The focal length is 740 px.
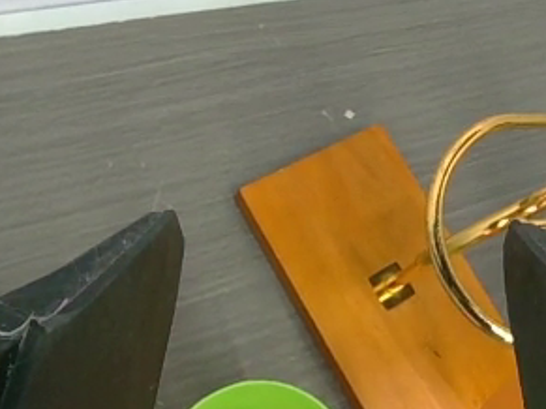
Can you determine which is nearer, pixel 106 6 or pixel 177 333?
pixel 177 333

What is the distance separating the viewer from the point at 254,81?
54.4 cm

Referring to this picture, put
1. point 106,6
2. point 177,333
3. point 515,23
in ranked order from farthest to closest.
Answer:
point 515,23 > point 106,6 > point 177,333

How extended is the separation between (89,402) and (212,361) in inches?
14.82

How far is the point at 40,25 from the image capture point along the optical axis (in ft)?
1.708

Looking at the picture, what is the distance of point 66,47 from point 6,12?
0.047 meters

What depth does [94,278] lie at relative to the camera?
0.110 meters

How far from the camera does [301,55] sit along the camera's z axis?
560mm

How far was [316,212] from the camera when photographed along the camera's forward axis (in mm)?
499

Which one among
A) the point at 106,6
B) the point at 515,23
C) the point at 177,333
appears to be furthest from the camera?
the point at 515,23

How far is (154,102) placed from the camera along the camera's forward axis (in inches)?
20.53

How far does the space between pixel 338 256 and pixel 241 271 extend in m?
0.065

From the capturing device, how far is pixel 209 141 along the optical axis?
521mm

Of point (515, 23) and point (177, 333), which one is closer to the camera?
point (177, 333)

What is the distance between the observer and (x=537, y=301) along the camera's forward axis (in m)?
0.121

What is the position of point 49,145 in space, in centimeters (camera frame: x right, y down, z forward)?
(-14.5, -4.0, 49.5)

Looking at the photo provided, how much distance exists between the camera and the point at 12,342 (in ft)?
0.283

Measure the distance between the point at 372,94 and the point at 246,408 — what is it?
0.301 m

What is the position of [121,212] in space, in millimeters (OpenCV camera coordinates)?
(-97, 5, 491)

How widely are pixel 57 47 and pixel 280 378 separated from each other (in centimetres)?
27.1

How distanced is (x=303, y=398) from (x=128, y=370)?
0.206m

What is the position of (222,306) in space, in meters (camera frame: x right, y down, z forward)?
(-0.031, 0.065, 0.485)

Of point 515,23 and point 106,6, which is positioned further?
point 515,23
